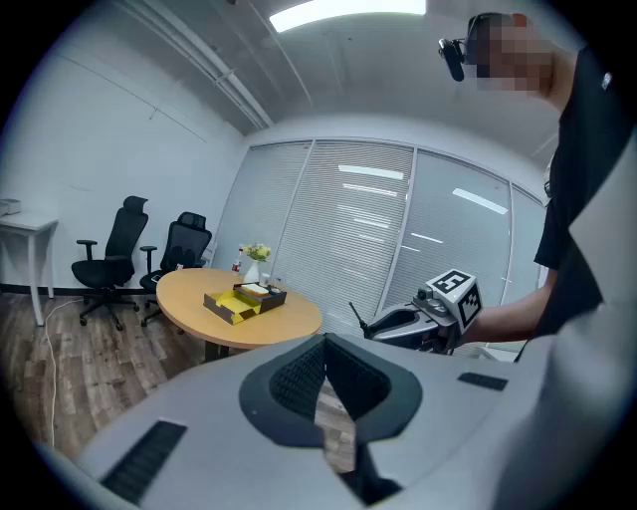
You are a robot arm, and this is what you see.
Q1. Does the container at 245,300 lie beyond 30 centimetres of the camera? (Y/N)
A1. Y

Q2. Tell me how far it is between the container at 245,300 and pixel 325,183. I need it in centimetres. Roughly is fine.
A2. 127 centimetres

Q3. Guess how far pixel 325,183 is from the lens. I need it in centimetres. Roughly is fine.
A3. 142 centimetres

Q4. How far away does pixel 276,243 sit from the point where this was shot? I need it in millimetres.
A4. 1551 millimetres

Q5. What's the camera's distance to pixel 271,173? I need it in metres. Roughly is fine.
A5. 1.68 metres

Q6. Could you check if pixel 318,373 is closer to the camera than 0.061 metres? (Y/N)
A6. N

